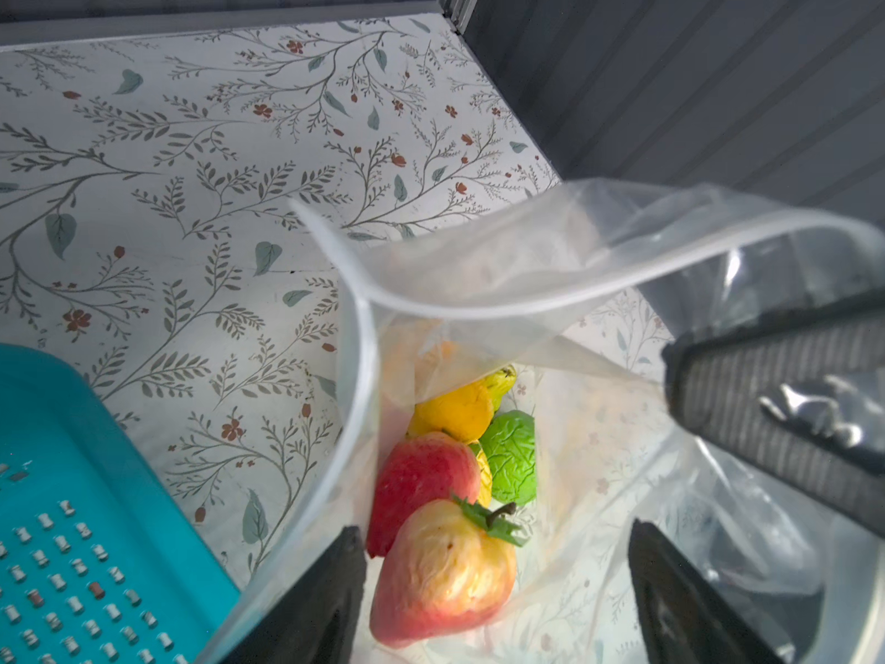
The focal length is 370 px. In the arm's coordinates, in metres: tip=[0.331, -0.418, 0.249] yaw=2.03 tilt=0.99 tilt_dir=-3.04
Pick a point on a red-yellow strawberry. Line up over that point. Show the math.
Red-yellow strawberry: at (443, 574)
Where the gripper would land: (400, 534)
Offset right in the image ~ 0.016 m
Offset up in the image ~ -0.013 m
Image right, in the arm's axes = (cos(yaw), sin(yaw)) = (cos(2.03), sin(2.03)) = (-0.443, 0.896)
Image up, in the arm's axes = (-sin(yaw), cos(yaw)) = (-0.896, -0.443)
Move = offset right * image right + offset up * image up = 0.016 * (-0.443, 0.896) + (-0.013) * (-0.896, -0.443) = (0.005, 0.020) m
Target = tip + move = (0.331, -0.418) + (0.005, 0.020) = (0.336, -0.398) m
Distance to move = sqrt(0.005**2 + 0.020**2) = 0.021 m
Lined up before the move (within 0.02 m)? 0.021 >= 0.02, so no
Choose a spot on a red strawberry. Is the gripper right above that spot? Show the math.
Red strawberry: at (420, 477)
Where the gripper would land: (400, 534)
Offset right in the image ~ 0.017 m
Offset up in the image ~ 0.025 m
Image right, in the arm's axes = (cos(yaw), sin(yaw)) = (cos(2.03), sin(2.03)) = (-0.443, 0.896)
Image up, in the arm's axes = (-sin(yaw), cos(yaw)) = (-0.896, -0.443)
Move = offset right * image right + offset up * image up = 0.017 * (-0.443, 0.896) + 0.025 * (-0.896, -0.443) = (-0.030, 0.004) m
Target = tip + move = (0.331, -0.418) + (-0.030, 0.004) = (0.301, -0.414) m
Distance to move = sqrt((-0.030)**2 + 0.004**2) = 0.030 m
Lined up (within 0.02 m)? 0.030 >= 0.02, so no
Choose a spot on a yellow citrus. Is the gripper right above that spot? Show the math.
Yellow citrus: at (454, 411)
Where the gripper would land: (400, 534)
Offset right in the image ~ 0.045 m
Offset up in the image ~ 0.068 m
Image right, in the arm's axes = (cos(yaw), sin(yaw)) = (cos(2.03), sin(2.03)) = (-0.443, 0.896)
Image up, in the arm's axes = (-sin(yaw), cos(yaw)) = (-0.896, -0.443)
Move = offset right * image right + offset up * image up = 0.045 * (-0.443, 0.896) + 0.068 * (-0.896, -0.443) = (-0.081, 0.010) m
Target = tip + move = (0.331, -0.418) + (-0.081, 0.010) = (0.250, -0.408) m
Distance to move = sqrt((-0.081)**2 + 0.010**2) = 0.082 m
Lined up (within 0.02 m)? 0.082 >= 0.02, so no
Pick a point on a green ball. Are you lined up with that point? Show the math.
Green ball: at (509, 454)
Where the gripper would land: (400, 534)
Offset right in the image ~ 0.112 m
Offset up in the image ~ 0.051 m
Image right, in the arm's axes = (cos(yaw), sin(yaw)) = (cos(2.03), sin(2.03)) = (-0.443, 0.896)
Image up, in the arm's axes = (-sin(yaw), cos(yaw)) = (-0.896, -0.443)
Move = offset right * image right + offset up * image up = 0.112 * (-0.443, 0.896) + 0.051 * (-0.896, -0.443) = (-0.095, 0.078) m
Target = tip + move = (0.331, -0.418) + (-0.095, 0.078) = (0.236, -0.340) m
Distance to move = sqrt((-0.095)**2 + 0.078**2) = 0.123 m
Lined up (within 0.02 m)? 0.123 >= 0.02, so no
